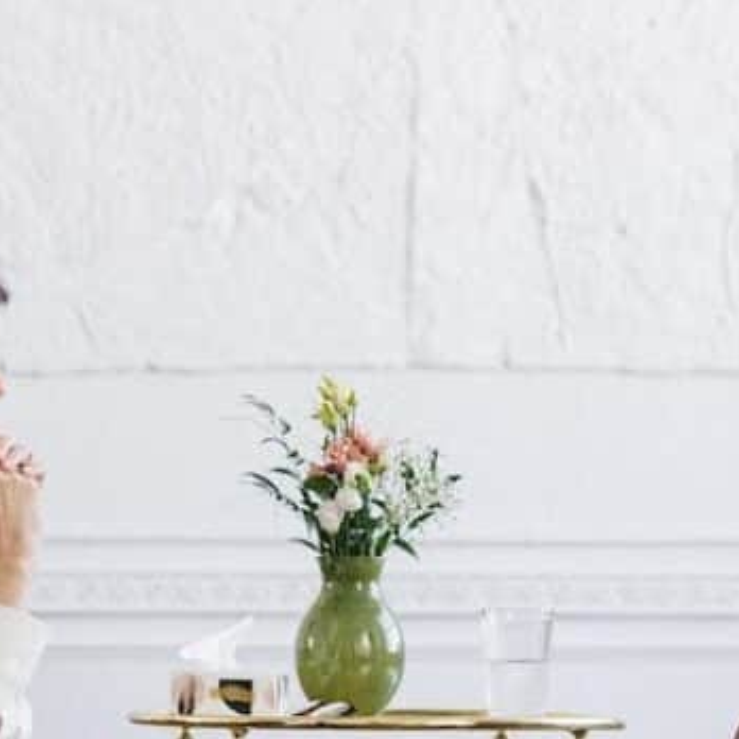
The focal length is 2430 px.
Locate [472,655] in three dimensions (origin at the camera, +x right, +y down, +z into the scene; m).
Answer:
(0.23, 0.64, 5.46)

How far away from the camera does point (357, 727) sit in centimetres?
311

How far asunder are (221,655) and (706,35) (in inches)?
111

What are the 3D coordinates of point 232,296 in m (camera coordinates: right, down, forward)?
(-0.31, -0.16, 5.48)

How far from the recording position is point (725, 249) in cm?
557

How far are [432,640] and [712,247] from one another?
1103 millimetres

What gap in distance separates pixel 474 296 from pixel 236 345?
0.55 metres

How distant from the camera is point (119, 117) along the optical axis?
5.49 metres

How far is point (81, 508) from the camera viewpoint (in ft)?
17.8

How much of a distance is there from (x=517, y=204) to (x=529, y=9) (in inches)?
17.8

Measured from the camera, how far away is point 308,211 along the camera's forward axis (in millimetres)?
5512

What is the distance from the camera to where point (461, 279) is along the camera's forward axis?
18.1ft

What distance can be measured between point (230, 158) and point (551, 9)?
81 cm

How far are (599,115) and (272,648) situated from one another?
4.67 ft

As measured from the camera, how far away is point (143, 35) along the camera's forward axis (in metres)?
5.50

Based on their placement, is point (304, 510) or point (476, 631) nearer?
point (304, 510)

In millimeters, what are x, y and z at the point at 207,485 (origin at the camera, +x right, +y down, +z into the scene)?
(-364, 259, 5447)

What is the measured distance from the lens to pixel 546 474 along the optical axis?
5.51 metres

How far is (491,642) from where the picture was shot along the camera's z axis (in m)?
3.21

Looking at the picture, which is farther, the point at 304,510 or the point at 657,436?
the point at 657,436
